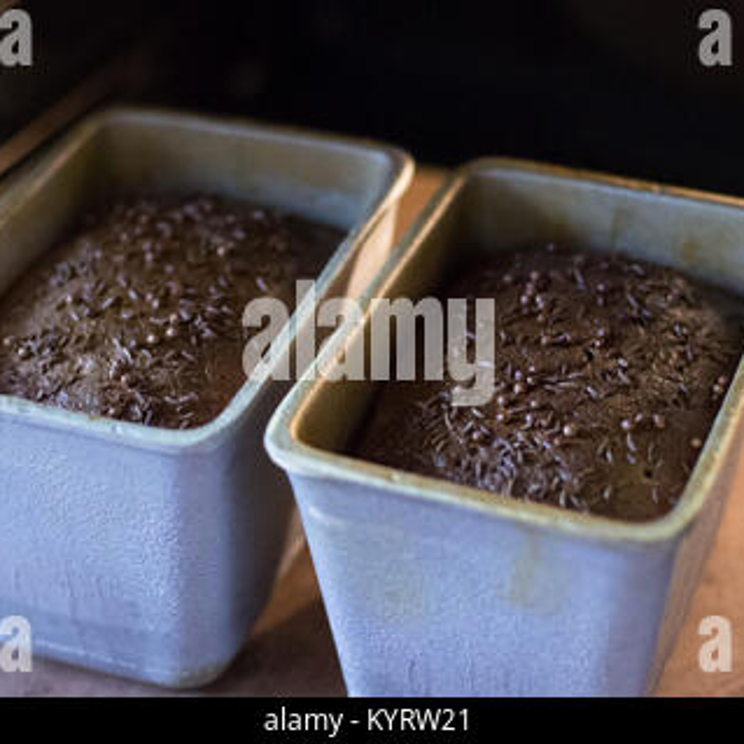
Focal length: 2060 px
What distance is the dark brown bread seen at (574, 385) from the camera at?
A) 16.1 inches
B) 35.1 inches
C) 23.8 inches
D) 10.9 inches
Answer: C
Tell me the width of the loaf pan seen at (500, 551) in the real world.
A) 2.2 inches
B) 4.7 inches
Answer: B
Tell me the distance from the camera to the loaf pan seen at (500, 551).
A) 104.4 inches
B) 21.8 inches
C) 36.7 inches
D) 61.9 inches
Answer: B
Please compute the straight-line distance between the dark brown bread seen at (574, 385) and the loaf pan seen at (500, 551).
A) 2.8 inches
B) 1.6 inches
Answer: A
